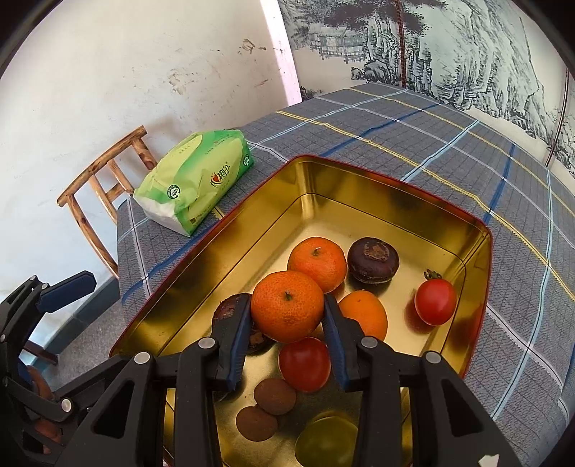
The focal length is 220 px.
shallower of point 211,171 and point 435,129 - Point 211,171
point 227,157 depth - 9.0 in
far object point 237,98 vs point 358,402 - Point 237,98
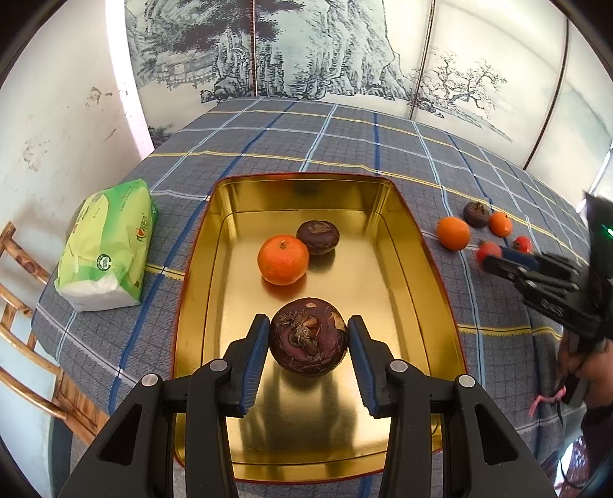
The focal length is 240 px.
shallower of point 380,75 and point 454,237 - Point 454,237
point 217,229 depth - 8.3 in
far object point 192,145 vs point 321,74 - Point 321,74
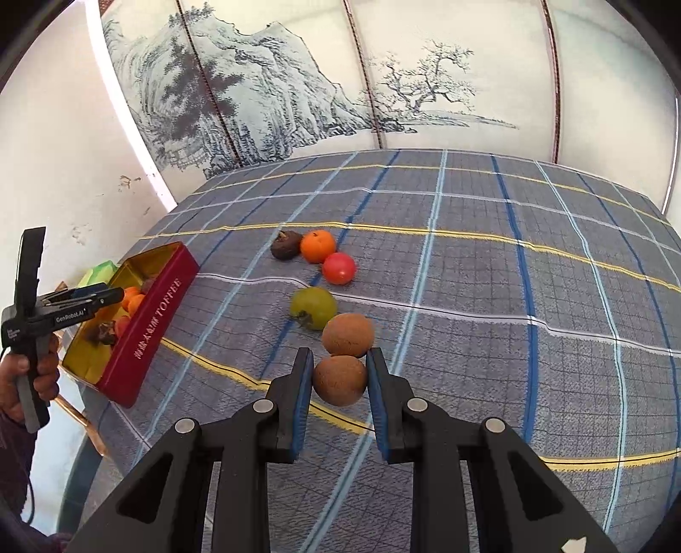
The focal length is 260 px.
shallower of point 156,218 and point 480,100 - Point 480,100
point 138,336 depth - 9.0 in
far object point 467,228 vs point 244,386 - Point 467,228
